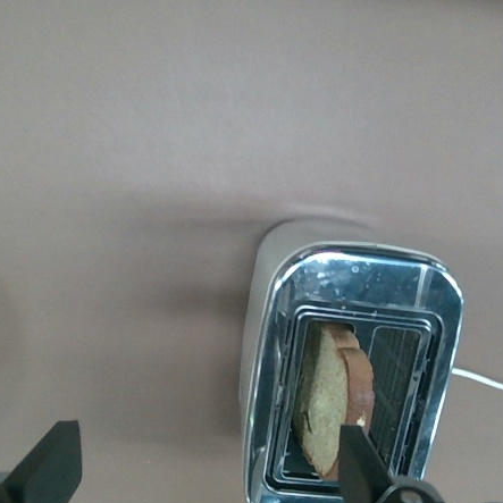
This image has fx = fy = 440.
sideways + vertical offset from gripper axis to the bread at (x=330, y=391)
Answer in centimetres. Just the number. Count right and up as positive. (7.4, -4.0)
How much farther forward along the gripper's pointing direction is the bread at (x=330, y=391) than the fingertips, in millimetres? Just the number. 144
